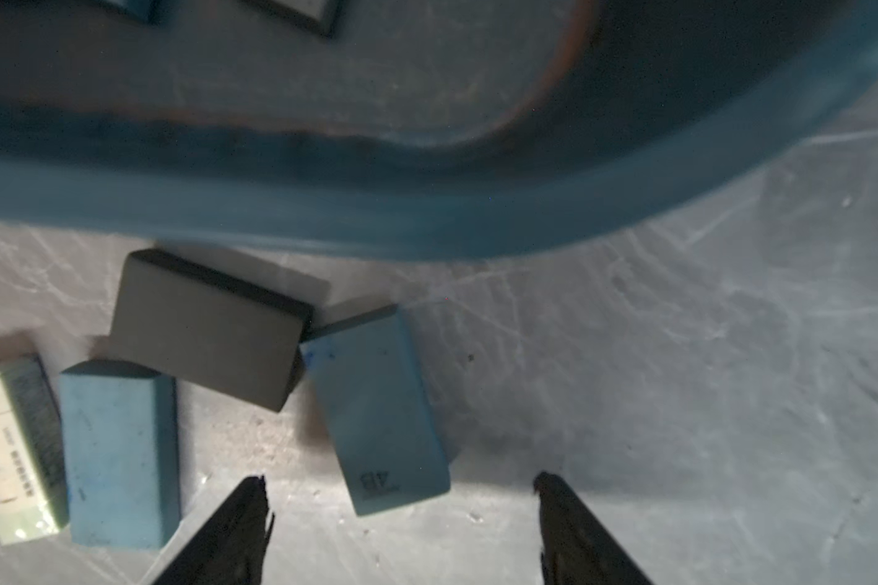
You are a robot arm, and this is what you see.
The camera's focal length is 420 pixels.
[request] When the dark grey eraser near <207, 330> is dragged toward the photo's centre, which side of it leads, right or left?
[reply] Right.
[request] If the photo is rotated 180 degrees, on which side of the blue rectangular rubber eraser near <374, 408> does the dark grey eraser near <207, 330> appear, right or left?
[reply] Right.
